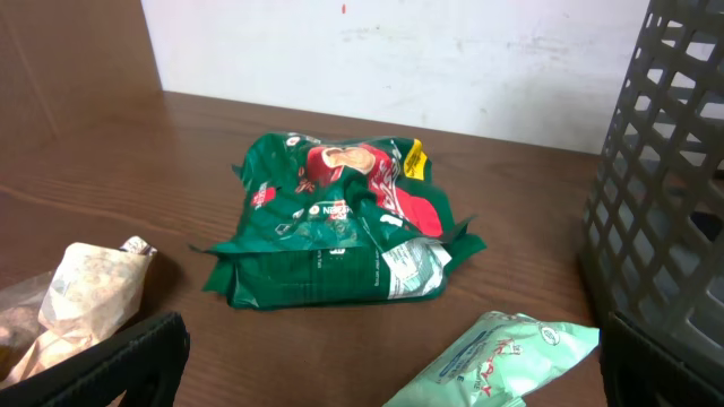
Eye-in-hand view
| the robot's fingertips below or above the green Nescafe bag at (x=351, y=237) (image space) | below |
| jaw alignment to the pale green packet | 88 mm to the right, 100 mm down |
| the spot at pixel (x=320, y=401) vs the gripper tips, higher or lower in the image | lower |
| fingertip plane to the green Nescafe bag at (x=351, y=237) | 166 mm |
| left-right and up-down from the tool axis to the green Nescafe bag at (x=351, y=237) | 10 mm to the left, 72 mm down |
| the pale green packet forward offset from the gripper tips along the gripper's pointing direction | 84 mm |
